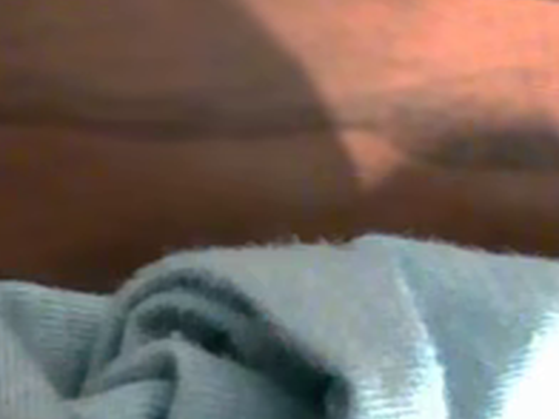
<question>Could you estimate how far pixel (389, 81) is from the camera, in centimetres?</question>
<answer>Roughly 9.0cm</answer>
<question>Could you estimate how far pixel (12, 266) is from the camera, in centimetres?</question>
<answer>Roughly 7.4cm</answer>
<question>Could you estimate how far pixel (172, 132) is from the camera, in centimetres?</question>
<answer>Roughly 7.8cm</answer>
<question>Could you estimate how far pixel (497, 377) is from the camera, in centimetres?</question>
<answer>Roughly 9.0cm</answer>
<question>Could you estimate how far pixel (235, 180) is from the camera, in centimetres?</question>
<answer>Roughly 8.4cm</answer>
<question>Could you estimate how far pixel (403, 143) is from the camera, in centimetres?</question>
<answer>Roughly 9.5cm</answer>
